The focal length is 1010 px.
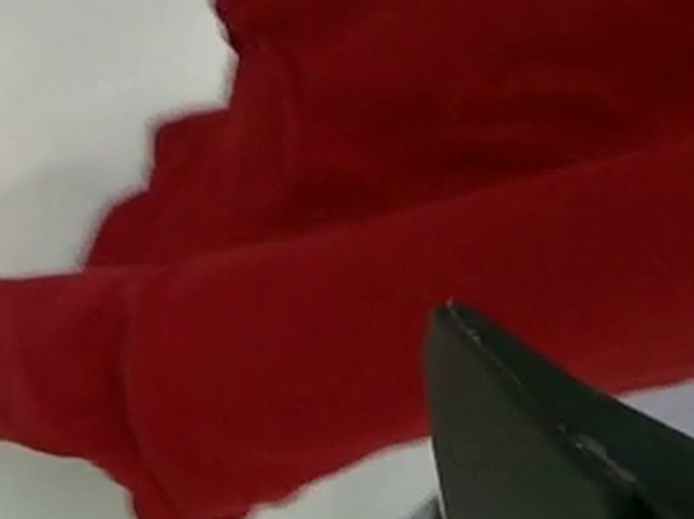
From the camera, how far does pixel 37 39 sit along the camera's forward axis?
1.635ft

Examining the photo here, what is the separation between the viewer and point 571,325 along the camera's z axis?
20.7cm

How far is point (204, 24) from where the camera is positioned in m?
0.595

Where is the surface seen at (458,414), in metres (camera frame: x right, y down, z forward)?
(0.014, 0.020, 0.131)

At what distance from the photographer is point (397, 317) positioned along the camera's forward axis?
219 mm

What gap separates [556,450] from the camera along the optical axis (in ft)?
0.306

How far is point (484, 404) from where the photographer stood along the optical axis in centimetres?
11.8

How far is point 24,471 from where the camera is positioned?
0.463m

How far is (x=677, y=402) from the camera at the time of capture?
0.803 m

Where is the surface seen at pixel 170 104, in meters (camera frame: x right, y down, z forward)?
(-0.101, -0.089, 0.564)

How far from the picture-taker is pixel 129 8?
21.67 inches
